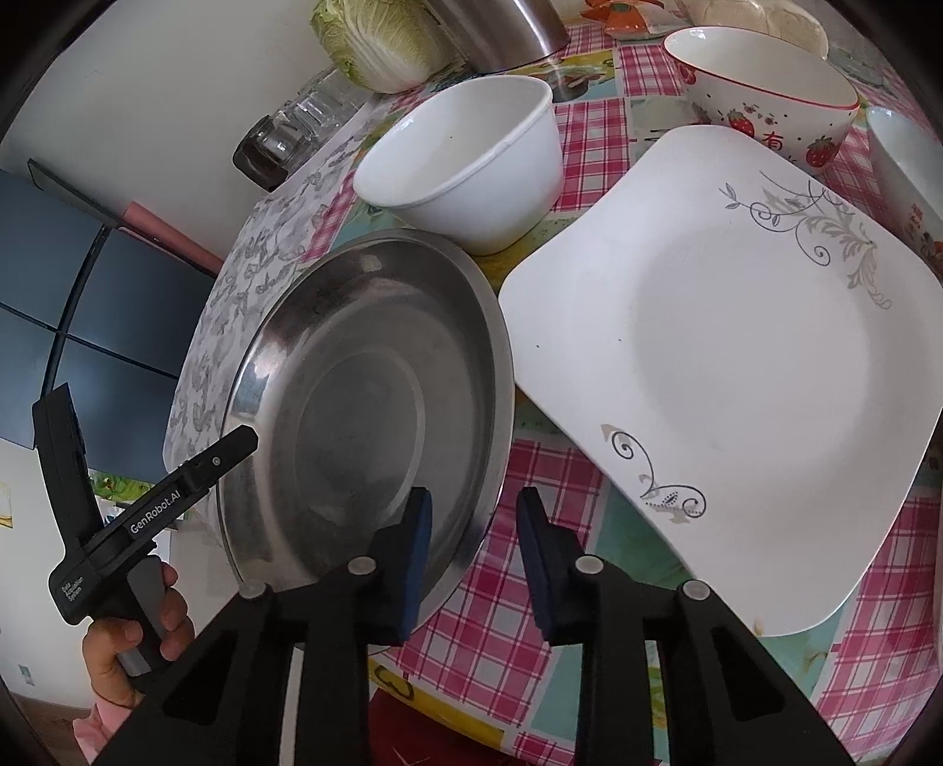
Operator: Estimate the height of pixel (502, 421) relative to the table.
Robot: Pixel (502, 421) is 3.2 centimeters above the table.
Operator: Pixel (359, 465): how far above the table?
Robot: Measured up from the table, pixel (359, 465) is at 0.0 centimeters.
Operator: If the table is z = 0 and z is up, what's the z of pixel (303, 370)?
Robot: Relative to the table, the height of pixel (303, 370) is 0.0 centimeters.
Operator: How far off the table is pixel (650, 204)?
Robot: Pixel (650, 204) is 1.7 centimeters above the table.
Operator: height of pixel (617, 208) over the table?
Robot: Relative to the table, the height of pixel (617, 208) is 2.2 centimeters.
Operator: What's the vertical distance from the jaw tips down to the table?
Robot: The fingertips are 2.0 centimeters off the table.
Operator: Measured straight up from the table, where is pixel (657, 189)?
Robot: Relative to the table, the height of pixel (657, 189) is 1.9 centimeters.
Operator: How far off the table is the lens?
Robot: The lens's height over the table is 13.8 centimeters.
